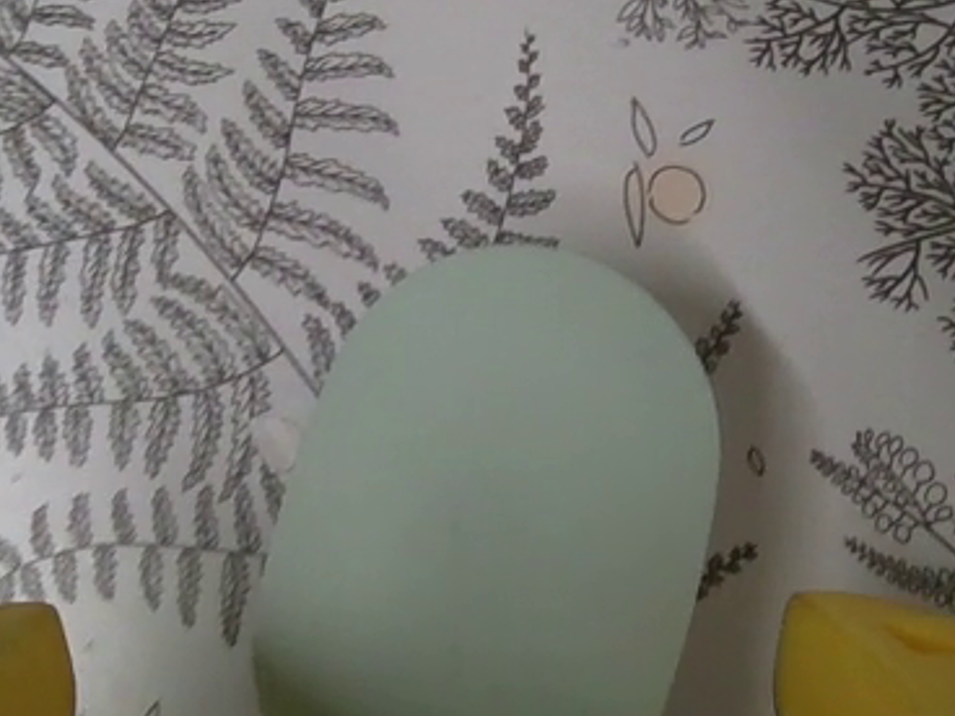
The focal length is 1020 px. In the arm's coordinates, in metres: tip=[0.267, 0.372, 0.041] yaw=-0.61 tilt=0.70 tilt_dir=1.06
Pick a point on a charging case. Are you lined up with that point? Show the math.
Charging case: pixel (489, 548)
Spot straight below the gripper: (426, 645)
Gap right in the picture ≈ 0.007 m
Gap up in the picture ≈ 0.009 m
Picture right, in the arm's axes = (cos(yaw), sin(yaw)) = (cos(-0.61), sin(-0.61)) = (0.820, -0.573)
Picture up, in the arm's axes = (-sin(yaw), cos(yaw)) = (0.573, 0.820)
Move = gap right × picture right + gap up × picture up = 0.007 × (0.820, -0.573) + 0.009 × (0.573, 0.820) = (0.011, 0.003) m
Goal = tip + move = (0.267, 0.372) + (0.011, 0.003) = (0.278, 0.375) m
Distance to move = √(0.011² + 0.003²) = 0.011 m
Lined up (within 0.02 m)? 0.011 < 0.02, so yes
